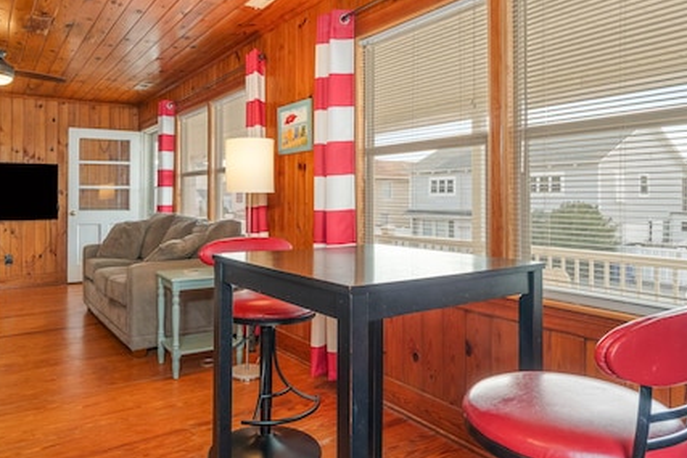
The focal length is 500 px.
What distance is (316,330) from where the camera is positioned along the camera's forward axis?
289cm

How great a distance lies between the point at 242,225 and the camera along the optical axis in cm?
402

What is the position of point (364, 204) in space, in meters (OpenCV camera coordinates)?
(0.11, -0.14, 2.94)

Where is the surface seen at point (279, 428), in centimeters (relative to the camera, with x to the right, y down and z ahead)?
(-30, 90, 231)

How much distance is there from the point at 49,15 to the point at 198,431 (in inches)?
114

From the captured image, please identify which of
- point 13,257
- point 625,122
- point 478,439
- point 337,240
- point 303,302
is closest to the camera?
point 478,439

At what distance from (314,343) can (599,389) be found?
1884 millimetres

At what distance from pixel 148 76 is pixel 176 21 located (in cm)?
179

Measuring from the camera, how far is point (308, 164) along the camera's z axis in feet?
11.0

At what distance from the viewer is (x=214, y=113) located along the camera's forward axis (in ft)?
15.3

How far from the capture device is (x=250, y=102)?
3.62 meters

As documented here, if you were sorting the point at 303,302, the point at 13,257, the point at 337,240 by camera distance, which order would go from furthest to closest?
the point at 13,257 > the point at 337,240 > the point at 303,302

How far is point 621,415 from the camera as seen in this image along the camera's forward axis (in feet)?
3.43

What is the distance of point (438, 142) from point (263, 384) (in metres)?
1.39

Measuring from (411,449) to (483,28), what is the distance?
186cm

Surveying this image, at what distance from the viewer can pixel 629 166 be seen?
183cm

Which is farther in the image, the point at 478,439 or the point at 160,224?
the point at 160,224

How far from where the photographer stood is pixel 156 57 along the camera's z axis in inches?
172

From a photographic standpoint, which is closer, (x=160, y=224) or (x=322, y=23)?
(x=322, y=23)

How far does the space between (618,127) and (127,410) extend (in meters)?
2.49

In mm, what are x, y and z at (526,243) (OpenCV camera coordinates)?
(740, 56, 2133)

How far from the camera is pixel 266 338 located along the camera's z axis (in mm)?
2064
